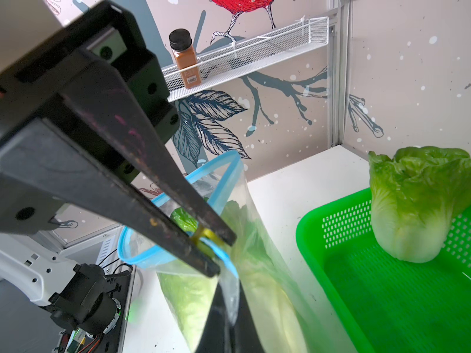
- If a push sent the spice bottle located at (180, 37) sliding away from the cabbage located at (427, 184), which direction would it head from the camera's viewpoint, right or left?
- left
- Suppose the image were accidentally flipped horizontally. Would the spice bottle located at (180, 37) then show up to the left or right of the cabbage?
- right
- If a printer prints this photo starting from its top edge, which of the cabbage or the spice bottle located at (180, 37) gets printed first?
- the spice bottle
